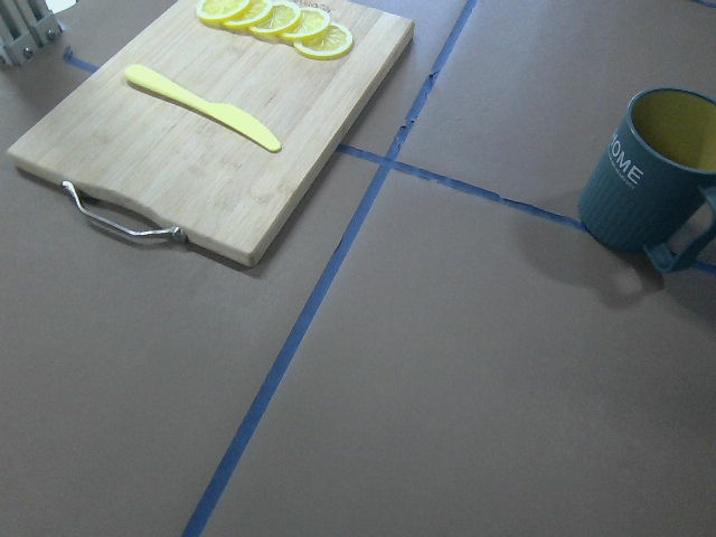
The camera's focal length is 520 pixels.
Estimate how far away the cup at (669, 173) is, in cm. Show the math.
True span ≈ 11.9 cm
Edge pixels: (630, 251), (707, 98)
Span in pixels = √((707 − 630)² + (251 − 98)²) = 171 px
Depth = focal length × true span / span in pixels = 520 × 11.9 / 171 = 36.2 cm
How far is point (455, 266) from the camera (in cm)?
39.9
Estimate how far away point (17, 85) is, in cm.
49.6
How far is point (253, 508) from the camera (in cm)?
30.3
